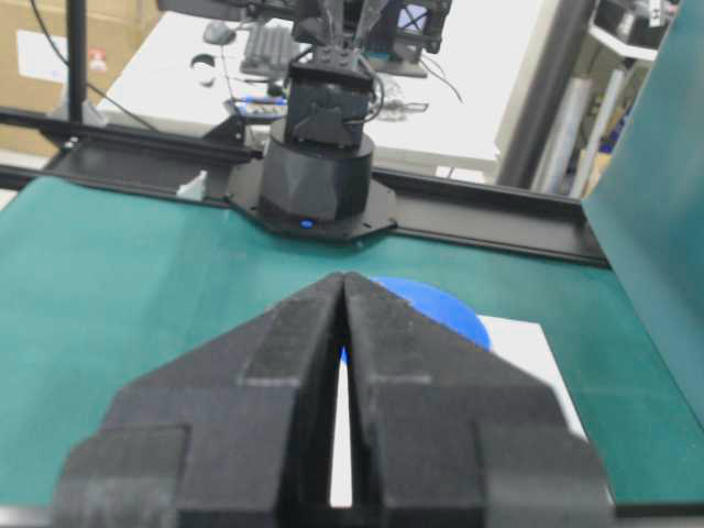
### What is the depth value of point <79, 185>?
663 millimetres

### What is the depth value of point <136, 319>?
495 millimetres

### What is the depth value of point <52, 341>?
468 millimetres

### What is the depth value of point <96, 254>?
562 millimetres

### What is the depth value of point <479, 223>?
727 millimetres

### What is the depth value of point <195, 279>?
541 millimetres

